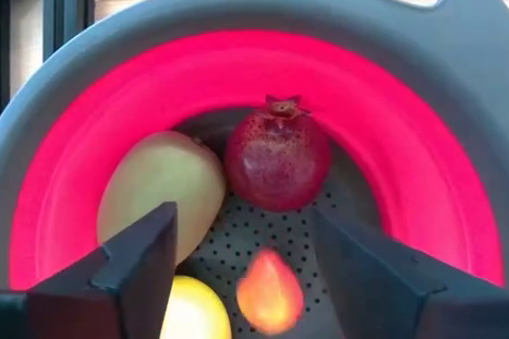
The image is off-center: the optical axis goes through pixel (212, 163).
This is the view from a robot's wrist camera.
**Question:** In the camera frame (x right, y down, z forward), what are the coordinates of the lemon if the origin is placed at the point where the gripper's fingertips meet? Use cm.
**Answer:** (-2.1, 5.3, 5.4)

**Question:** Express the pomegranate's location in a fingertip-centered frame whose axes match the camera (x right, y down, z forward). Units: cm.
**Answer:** (1.8, -1.9, 4.0)

